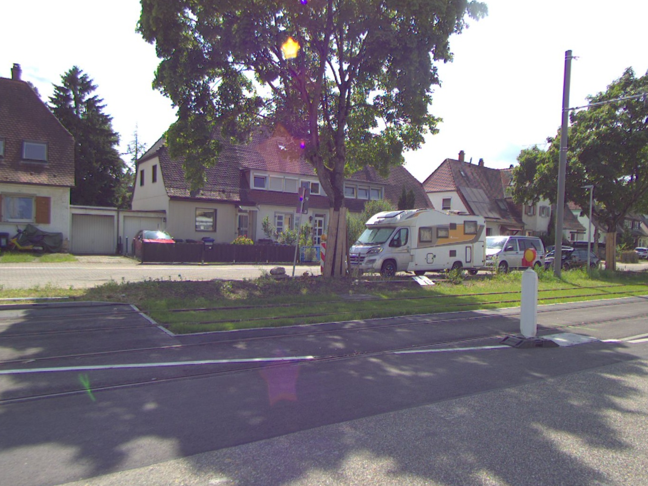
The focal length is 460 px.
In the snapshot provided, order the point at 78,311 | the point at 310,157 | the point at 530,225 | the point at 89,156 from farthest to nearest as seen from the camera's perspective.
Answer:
the point at 89,156 > the point at 530,225 > the point at 310,157 > the point at 78,311

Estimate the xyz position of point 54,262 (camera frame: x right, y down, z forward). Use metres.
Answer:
(-10.94, 0.75, 18.27)

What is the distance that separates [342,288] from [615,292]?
9887mm

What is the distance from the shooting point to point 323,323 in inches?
342

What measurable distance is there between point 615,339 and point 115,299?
967 centimetres

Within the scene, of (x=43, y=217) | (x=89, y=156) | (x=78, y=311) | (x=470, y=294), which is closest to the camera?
(x=78, y=311)

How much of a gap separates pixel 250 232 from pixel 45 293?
66.7 ft

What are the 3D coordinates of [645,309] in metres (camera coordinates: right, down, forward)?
(8.31, 1.66, 12.46)

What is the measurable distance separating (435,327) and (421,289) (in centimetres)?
619

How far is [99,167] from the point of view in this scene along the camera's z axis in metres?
63.1

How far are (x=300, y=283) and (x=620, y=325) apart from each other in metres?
7.62

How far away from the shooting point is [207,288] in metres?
11.8

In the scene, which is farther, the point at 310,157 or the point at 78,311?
the point at 310,157

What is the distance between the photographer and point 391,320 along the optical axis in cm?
937

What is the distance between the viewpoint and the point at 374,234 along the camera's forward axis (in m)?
19.0

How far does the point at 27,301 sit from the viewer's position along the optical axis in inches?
348

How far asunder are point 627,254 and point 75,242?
53.9 m

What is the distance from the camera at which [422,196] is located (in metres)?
41.0

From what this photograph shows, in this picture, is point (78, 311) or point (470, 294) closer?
point (78, 311)

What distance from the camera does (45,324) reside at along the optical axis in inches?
292

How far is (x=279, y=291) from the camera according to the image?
12.5m

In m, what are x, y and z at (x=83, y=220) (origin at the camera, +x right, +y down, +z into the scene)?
(-13.39, -1.22, 25.21)

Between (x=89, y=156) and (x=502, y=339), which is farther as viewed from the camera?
(x=89, y=156)
